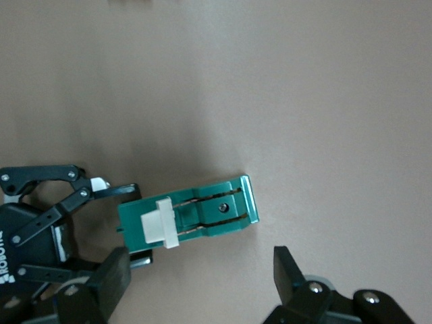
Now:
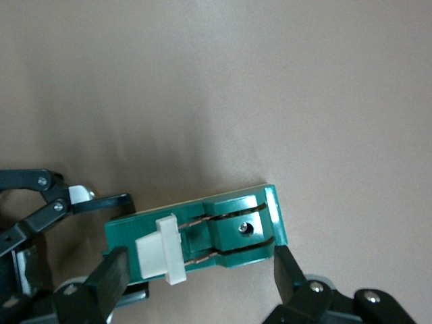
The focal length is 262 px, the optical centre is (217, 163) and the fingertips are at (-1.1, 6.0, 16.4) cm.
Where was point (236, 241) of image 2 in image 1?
[216, 216]
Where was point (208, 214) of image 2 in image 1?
[196, 197]
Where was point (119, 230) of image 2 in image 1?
[128, 210]
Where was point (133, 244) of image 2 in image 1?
[139, 218]
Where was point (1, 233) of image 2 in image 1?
[43, 213]
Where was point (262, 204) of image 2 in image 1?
[237, 188]
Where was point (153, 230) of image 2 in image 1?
[154, 209]
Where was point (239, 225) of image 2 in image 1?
[218, 205]
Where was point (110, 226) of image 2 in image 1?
[122, 207]
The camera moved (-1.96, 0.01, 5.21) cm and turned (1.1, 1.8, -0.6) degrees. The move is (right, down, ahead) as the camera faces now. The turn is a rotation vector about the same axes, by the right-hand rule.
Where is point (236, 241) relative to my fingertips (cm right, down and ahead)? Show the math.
Match in image 1: (216, 216)
Lens distortion: small
Without the rotation = (216, 216) rotated by (-1.1, -1.8, 0.6) degrees = (207, 221)
Shift in x = 207 − 236 = -29 px
Pixels from centre = 207 − 217 = -10 px
Depth = (focal length × move right − pixels from centre × move ahead) / shift = (262 × (-1.96) − (-10) × 5.21) / (-29) = (-513.52 − (-52.1)) / (-29) = -461.42 / (-29) = 15.9 cm
Right of the camera = (x − centre x) × depth / focal length = (236 − 217) × 15.9 / 262 = 1.2 cm
Down from the camera = (y − centre y) × depth / focal length = (241 − 163) × 15.9 / 262 = 4.7 cm
Offset = (right, down, depth) − fingertips = (1.2, 4.7, 15.9) − (-1.1, 6.0, 16.4) = (2.3, -1.3, -0.5) cm
Would closing now pinch that exact spot? maybe
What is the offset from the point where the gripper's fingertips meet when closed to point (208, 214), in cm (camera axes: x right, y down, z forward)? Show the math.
Match in image 1: (196, 197)
Lens distortion: small
Without the rotation = (196, 197) rotated by (-1.1, -1.8, 0.6) degrees = (187, 202)
Shift in x = 187 − 208 = -21 px
Pixels from centre = 187 − 217 = -30 px
Depth = (focal length × move right − pixels from centre × move ahead) / shift = (262 × (-1.96) − (-30) × 5.21) / (-21) = (-513.52 − (-156.3)) / (-21) = -357.22 / (-21) = 17.0 cm
Right of the camera = (x − centre x) × depth / focal length = (208 − 217) × 17.0 / 262 = -0.6 cm
Down from the camera = (y − centre y) × depth / focal length = (214 − 163) × 17.0 / 262 = 3.3 cm
Offset = (right, down, depth) − fingertips = (-0.6, 3.3, 17.0) − (-1.1, 6.0, 16.4) = (0.5, -2.7, 0.6) cm
Would closing now pinch that exact spot? no
